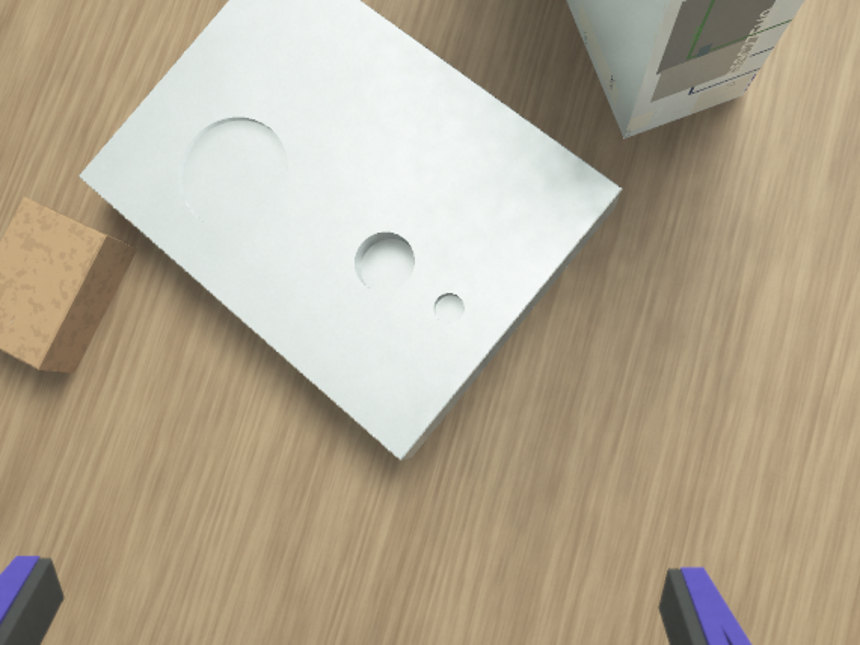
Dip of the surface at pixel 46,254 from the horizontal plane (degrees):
0
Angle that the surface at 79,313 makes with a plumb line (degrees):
0
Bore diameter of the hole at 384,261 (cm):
2.4
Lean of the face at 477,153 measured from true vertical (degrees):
90
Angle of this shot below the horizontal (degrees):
80
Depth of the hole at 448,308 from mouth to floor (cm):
0.6
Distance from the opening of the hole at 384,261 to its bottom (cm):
1.2
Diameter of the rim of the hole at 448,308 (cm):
1.2
